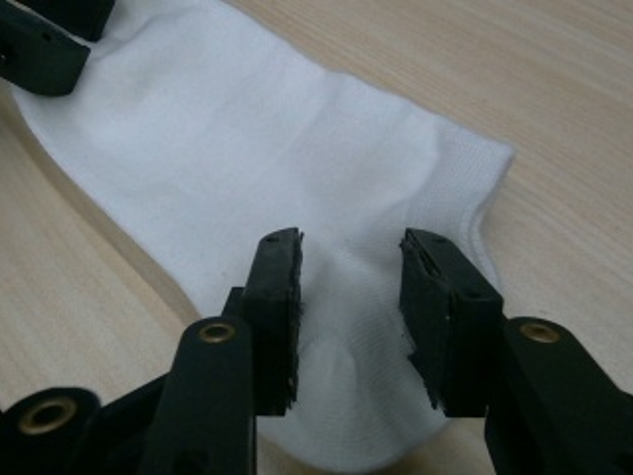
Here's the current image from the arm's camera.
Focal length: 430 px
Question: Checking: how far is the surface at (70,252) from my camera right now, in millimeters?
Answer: The surface at (70,252) is at a depth of 131 mm.

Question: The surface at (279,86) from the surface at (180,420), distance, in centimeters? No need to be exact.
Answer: The estimated distance from the surface at (180,420) to the surface at (279,86) is 11 cm.

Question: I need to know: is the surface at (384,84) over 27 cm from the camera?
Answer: No.

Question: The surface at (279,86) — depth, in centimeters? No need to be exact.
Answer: The surface at (279,86) has a depth from the camera of 13 cm.

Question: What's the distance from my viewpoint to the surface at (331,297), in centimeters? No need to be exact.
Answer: The range from the camera to the surface at (331,297) is 10 cm.

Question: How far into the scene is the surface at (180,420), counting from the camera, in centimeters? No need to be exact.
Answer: The z-distance from the camera to the surface at (180,420) is 5 cm.

